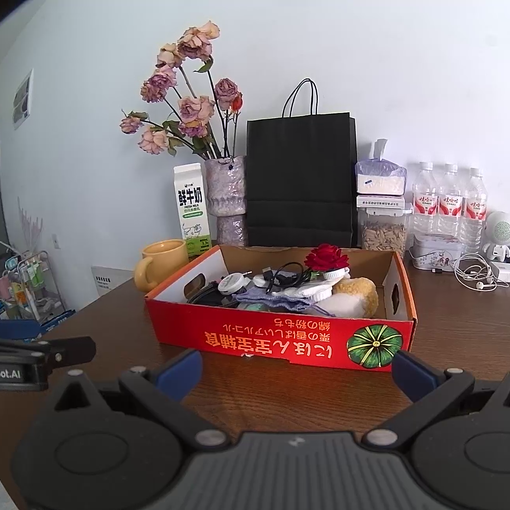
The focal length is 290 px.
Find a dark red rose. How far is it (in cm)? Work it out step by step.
Location: (326, 257)
Endpoints: (304, 260), (342, 254)
Apparent size = sqrt((342 - 304)^2 + (260 - 254)^2) = 38 px
Physical size ≈ 5.1 cm
Depth = focal length * physical size / apparent size = 290 * 5.1 / 38 = 38.9 cm
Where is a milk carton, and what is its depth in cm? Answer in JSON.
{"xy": [189, 177], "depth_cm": 64.5}
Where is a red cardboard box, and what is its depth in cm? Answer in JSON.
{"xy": [361, 344], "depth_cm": 29.7}
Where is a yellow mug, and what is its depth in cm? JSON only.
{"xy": [164, 257], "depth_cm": 51.3}
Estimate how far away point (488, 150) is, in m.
0.540
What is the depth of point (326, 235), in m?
0.648
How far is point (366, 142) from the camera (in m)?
0.637
